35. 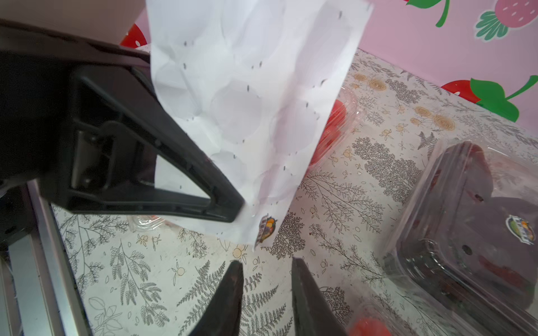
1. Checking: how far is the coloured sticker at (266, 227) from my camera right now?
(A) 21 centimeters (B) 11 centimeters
B
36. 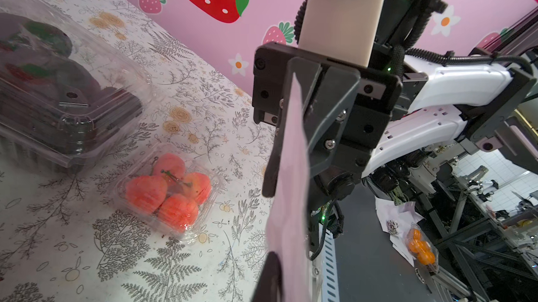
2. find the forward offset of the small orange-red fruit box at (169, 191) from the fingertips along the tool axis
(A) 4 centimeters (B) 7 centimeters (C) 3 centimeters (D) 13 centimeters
D
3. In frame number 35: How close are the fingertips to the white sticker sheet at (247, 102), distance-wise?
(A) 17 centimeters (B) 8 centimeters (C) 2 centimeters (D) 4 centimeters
B
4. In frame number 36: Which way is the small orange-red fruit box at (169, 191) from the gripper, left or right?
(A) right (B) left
B
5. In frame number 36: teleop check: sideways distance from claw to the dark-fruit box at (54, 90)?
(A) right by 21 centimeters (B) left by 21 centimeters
B
